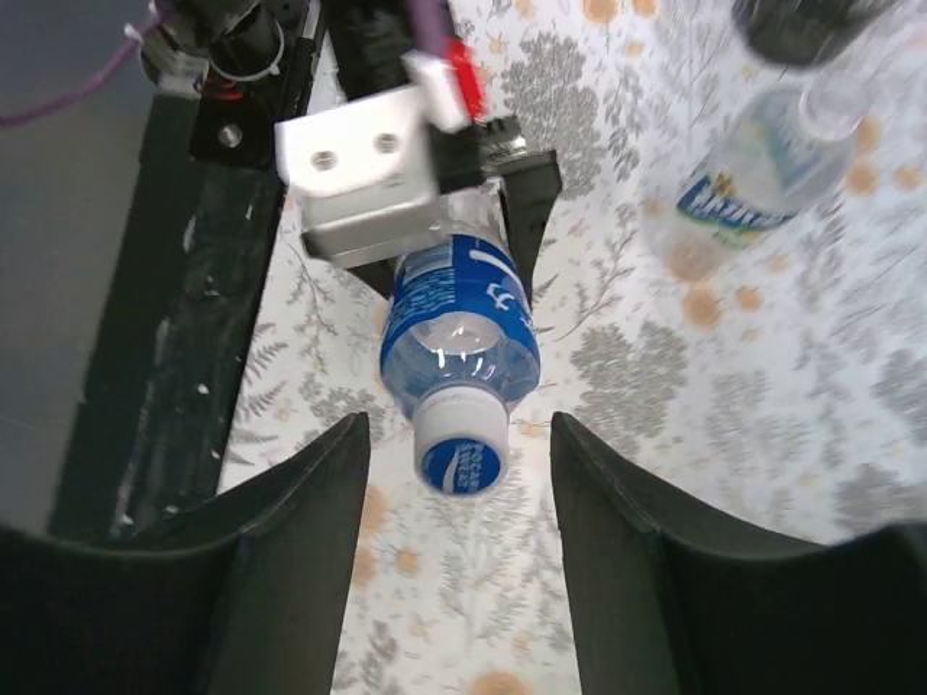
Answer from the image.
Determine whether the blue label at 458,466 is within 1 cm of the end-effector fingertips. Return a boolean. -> False
